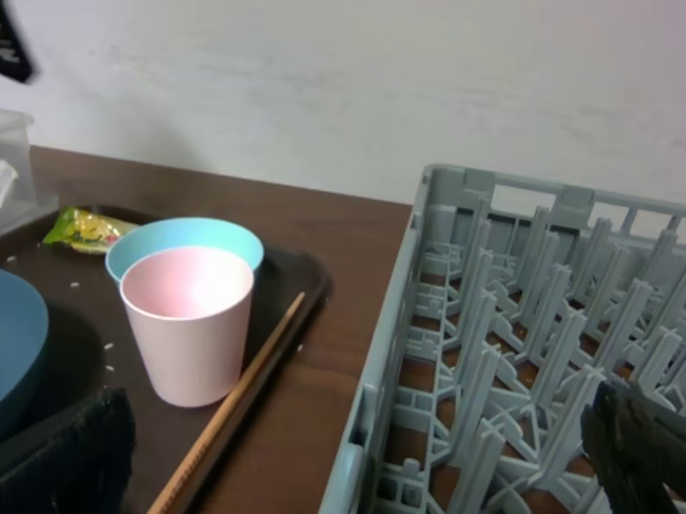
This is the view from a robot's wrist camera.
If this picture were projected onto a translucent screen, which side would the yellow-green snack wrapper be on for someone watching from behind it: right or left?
Right.
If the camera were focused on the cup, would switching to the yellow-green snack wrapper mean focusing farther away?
Yes.
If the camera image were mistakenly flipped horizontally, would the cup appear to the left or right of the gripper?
Right.
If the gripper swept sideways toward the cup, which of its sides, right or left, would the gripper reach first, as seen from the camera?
Right.
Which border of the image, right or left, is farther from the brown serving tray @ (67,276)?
Right.
